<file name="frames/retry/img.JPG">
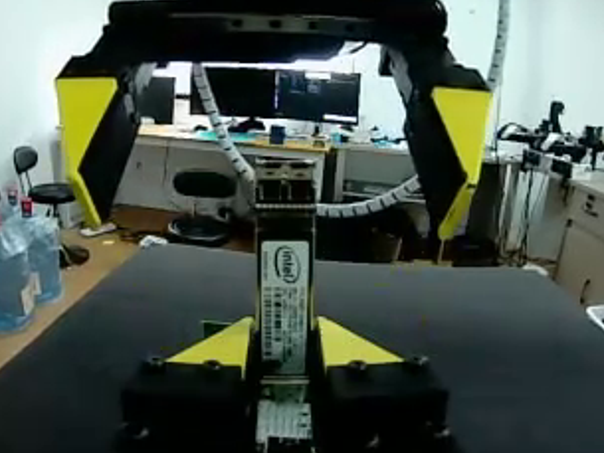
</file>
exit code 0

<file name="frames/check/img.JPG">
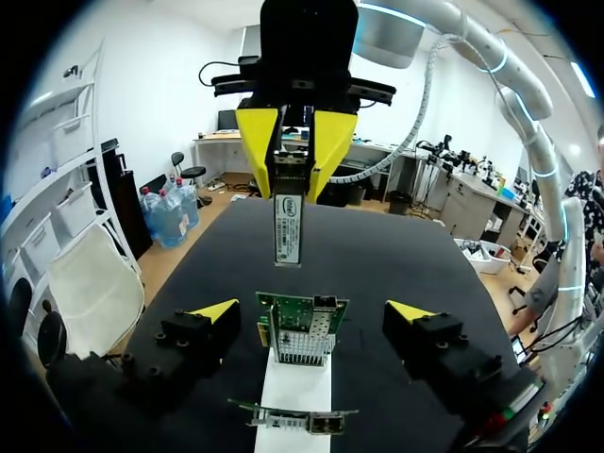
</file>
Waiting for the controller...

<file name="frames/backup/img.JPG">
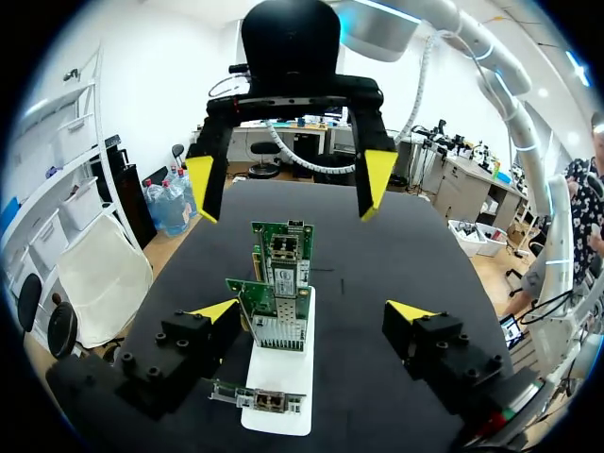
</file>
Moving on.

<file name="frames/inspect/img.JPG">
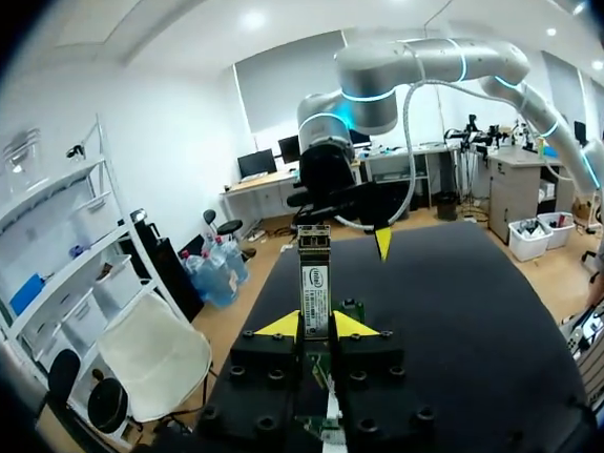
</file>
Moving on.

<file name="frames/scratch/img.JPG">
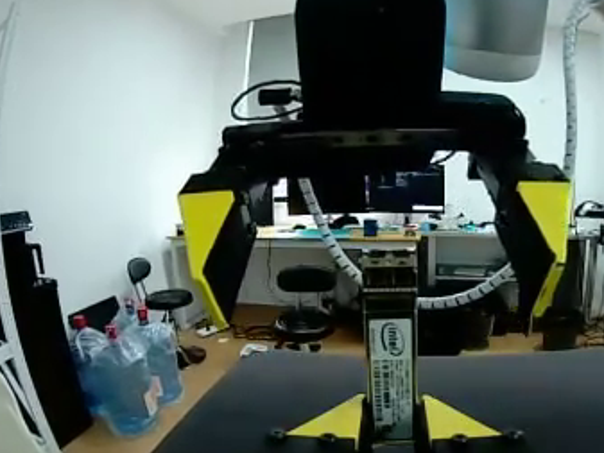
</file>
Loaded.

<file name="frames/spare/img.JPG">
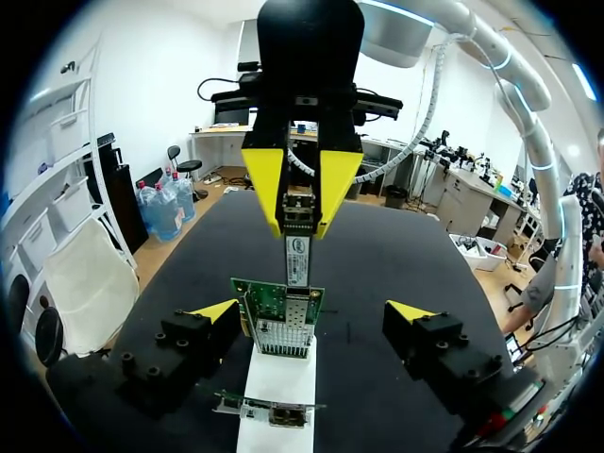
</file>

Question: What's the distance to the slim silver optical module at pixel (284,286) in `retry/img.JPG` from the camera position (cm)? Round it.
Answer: 10 cm

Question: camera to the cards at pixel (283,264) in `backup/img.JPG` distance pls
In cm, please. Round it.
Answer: 12 cm

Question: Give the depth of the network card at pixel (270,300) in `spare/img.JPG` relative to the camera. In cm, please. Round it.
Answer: 14 cm

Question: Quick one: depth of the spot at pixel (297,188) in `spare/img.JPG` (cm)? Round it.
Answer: 250 cm

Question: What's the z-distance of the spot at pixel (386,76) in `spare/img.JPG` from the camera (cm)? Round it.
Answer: 197 cm

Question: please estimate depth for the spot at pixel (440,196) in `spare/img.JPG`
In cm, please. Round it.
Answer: 187 cm

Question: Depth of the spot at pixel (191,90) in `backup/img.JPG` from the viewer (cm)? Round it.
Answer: 178 cm

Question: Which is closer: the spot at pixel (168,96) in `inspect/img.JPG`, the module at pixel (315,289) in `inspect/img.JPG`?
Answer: The module at pixel (315,289) in `inspect/img.JPG`

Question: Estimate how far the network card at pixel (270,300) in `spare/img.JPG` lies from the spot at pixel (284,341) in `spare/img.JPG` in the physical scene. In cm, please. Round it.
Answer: 6 cm

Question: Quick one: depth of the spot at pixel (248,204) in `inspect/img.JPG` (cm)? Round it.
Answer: 333 cm

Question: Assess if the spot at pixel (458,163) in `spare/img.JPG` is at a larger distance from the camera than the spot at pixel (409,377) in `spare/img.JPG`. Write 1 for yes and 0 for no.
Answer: 1

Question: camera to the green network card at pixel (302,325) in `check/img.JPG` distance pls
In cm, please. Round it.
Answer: 15 cm

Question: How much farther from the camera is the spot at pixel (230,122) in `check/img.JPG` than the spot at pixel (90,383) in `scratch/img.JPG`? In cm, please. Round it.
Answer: 105 cm

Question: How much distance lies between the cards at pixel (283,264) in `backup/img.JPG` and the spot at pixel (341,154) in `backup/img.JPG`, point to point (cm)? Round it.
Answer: 253 cm

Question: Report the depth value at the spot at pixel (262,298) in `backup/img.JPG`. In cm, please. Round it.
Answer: 15 cm

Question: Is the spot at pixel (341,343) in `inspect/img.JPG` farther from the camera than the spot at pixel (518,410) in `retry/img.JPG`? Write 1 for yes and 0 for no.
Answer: 0

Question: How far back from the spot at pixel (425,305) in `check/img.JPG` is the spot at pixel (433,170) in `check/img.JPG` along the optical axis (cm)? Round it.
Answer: 175 cm

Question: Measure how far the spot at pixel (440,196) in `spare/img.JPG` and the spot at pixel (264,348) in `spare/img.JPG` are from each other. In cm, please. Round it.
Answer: 232 cm

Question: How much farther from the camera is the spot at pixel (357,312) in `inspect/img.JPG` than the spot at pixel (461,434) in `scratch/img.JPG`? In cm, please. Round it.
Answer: 19 cm

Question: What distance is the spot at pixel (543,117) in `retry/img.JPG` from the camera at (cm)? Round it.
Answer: 263 cm

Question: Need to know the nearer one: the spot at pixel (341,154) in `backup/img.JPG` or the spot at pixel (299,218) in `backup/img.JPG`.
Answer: The spot at pixel (299,218) in `backup/img.JPG`

